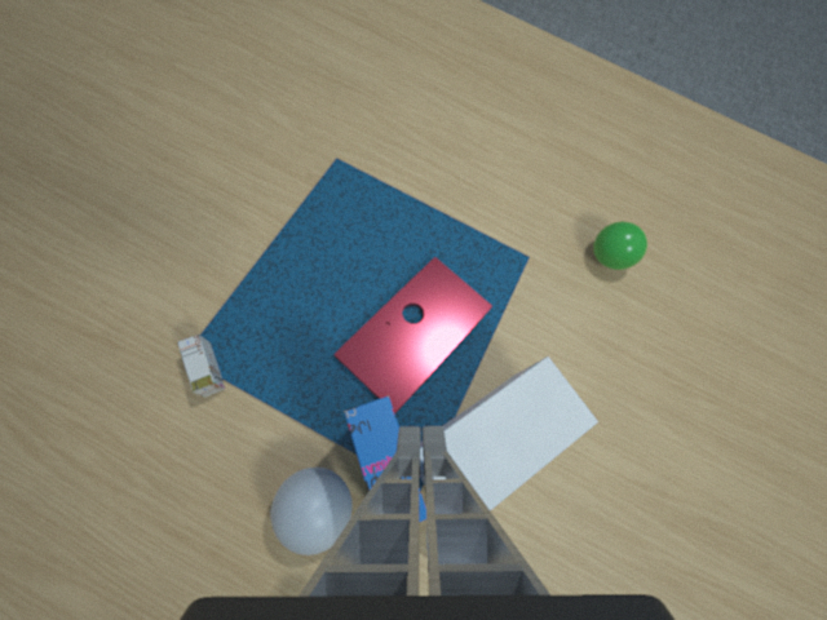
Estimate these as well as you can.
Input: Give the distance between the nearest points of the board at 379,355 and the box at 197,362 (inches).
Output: 4.3 inches
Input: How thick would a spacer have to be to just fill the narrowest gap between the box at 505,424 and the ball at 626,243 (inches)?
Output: 6.8 inches
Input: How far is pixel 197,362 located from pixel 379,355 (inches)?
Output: 6.6 inches
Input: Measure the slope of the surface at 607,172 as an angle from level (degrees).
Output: 0°
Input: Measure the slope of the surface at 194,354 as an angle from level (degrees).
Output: 0°
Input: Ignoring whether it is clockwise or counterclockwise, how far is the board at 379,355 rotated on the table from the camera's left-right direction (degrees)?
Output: 48°
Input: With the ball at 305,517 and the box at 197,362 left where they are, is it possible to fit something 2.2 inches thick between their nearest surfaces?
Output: yes
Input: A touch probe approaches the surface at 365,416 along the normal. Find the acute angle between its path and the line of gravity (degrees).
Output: 0°
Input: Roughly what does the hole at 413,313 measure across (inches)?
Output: 1.0 inches
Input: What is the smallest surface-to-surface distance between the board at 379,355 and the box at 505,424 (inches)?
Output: 1.4 inches
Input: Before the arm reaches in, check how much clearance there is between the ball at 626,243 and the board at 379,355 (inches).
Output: 5.7 inches
